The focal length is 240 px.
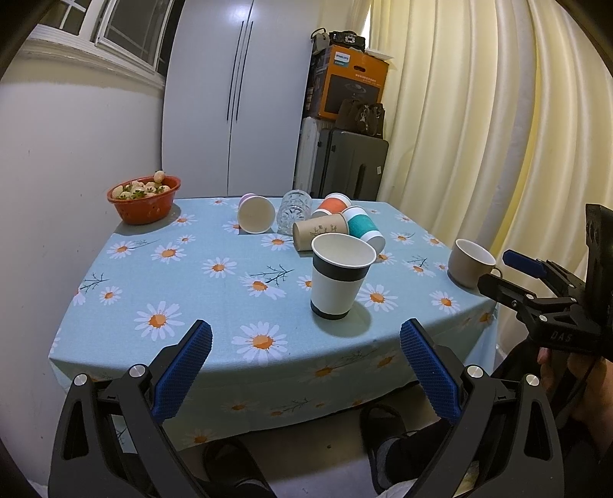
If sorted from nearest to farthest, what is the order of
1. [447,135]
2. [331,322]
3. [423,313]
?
[331,322], [423,313], [447,135]

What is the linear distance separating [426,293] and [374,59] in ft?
5.257

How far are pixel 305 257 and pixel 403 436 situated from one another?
0.470m

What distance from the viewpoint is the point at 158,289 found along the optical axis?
0.283 m

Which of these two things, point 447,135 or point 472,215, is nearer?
point 472,215

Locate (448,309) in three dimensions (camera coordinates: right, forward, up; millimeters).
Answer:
(235, 335, -88)

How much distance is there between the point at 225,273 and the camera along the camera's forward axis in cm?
34.1

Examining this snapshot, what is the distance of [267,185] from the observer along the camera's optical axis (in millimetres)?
1755

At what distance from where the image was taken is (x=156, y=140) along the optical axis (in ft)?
4.058

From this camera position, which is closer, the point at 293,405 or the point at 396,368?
the point at 293,405

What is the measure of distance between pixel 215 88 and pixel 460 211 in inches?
65.48

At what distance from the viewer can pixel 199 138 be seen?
54.52 inches

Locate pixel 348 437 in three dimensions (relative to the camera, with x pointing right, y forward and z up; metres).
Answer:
(0.109, 0.480, -0.476)

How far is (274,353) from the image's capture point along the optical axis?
0.235m

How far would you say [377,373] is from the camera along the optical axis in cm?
33.3

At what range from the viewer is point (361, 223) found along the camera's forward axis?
0.430 m

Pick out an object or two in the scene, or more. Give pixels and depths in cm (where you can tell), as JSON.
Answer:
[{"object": "beige mug", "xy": [469, 262], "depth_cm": 36.5}, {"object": "black band", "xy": [338, 271]}, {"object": "blue daisy cloth", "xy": [191, 276], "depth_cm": 32.1}, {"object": "clear glass", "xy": [293, 209]}]

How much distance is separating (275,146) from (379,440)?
176.9cm
